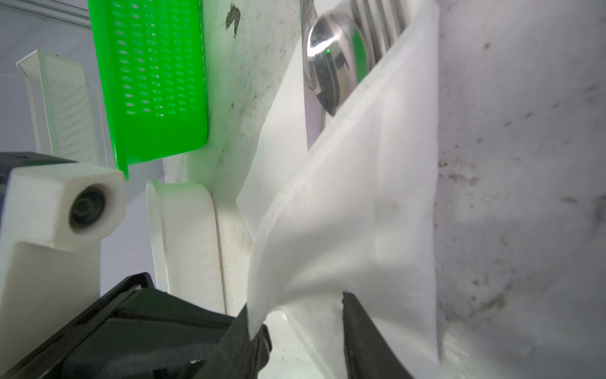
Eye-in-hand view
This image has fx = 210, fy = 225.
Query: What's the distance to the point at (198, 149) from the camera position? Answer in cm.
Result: 32.2
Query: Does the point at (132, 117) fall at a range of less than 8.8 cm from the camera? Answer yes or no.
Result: No
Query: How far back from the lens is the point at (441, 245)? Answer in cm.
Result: 8.7
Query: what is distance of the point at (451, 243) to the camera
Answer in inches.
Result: 3.3
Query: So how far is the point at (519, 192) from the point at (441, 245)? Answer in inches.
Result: 1.2
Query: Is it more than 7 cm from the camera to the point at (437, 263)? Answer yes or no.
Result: Yes
